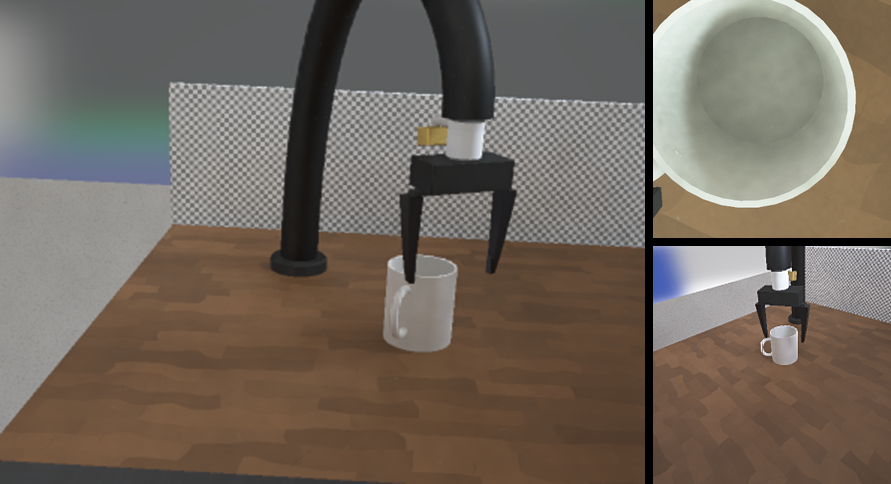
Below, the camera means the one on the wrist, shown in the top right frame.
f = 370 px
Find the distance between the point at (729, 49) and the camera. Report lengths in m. 0.23 m
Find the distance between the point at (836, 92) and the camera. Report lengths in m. 0.18 m
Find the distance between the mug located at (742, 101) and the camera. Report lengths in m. 0.24 m
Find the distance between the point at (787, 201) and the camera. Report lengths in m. 0.26 m
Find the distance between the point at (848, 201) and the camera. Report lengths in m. 0.25 m
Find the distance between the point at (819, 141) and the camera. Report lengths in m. 0.18 m
